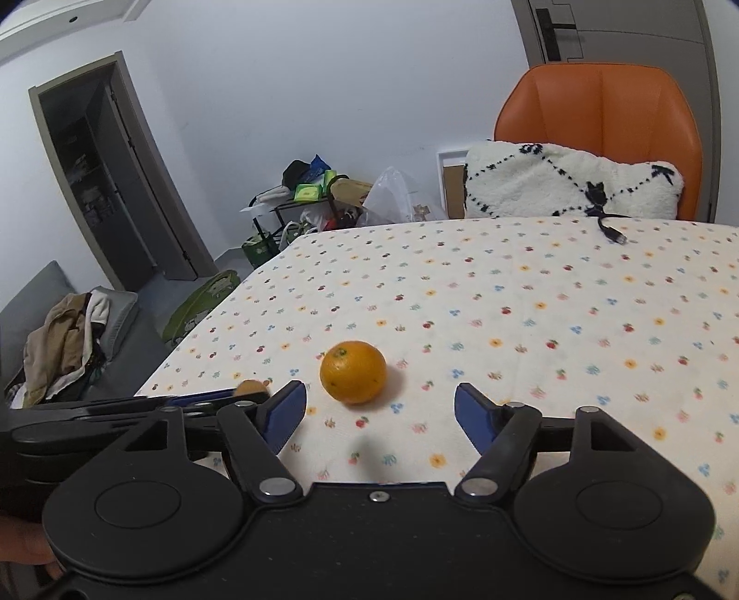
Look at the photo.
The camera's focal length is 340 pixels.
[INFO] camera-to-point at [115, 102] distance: 1.63 metres.
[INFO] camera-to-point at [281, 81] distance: 1.44 metres.
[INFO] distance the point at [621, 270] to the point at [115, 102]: 2.94 metres.
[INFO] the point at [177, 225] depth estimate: 2.23 metres.
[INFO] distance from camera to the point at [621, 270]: 0.21 metres.
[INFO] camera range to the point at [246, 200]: 2.07 metres.
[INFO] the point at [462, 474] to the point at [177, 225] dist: 2.69 metres.
